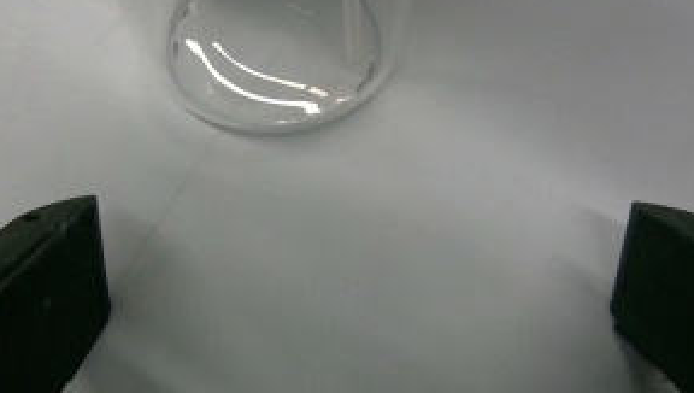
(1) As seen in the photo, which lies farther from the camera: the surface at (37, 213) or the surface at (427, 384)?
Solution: the surface at (427, 384)
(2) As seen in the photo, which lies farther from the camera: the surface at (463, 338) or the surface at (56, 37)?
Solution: the surface at (56, 37)
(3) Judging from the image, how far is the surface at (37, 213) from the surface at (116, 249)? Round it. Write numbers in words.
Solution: three centimetres
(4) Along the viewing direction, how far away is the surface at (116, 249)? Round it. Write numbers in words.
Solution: nine centimetres
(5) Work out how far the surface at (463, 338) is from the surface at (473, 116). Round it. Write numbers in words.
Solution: five centimetres
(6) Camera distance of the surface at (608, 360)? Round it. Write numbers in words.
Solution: nine centimetres
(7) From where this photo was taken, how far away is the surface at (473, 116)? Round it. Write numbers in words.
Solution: eleven centimetres
